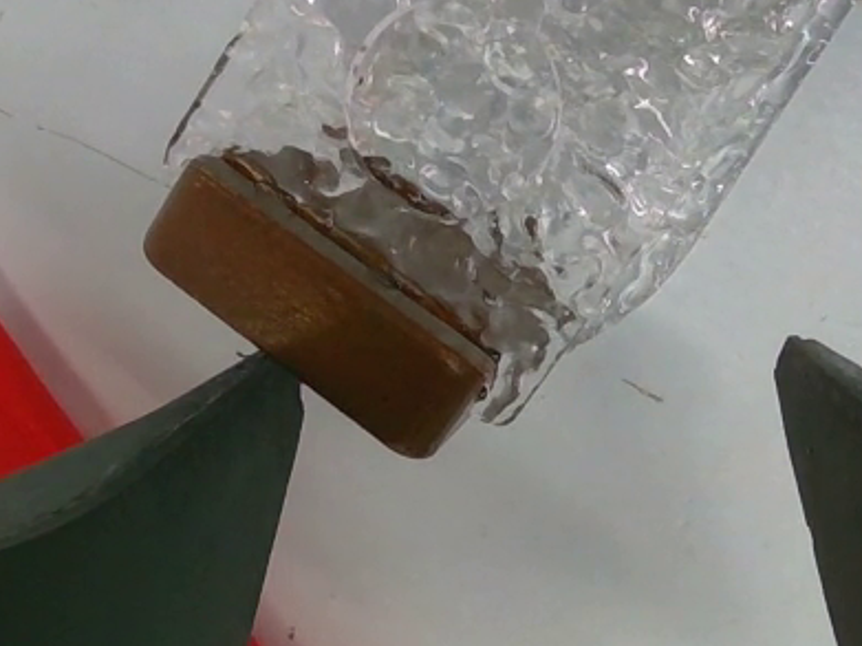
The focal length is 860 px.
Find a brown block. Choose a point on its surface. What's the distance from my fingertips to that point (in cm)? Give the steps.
Where the fingertips would meet: pixel (538, 345), depth ≈ 14.9 cm
Brown block: pixel (245, 256), depth ≈ 13.3 cm
Ahead = object depth − fingertip depth = 13.3 − 14.9 = -1.6 cm
Right of the fingertips ≈ -4.5 cm
Down from the fingertips ≈ -1.6 cm
Total distance = √(ahead² + right² + down²) = √((-1.6)² + (-4.5)² + (-1.6)²) = 5.0 cm
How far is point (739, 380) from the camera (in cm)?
20.2
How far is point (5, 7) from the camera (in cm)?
22.7
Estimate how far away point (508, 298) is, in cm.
13.5
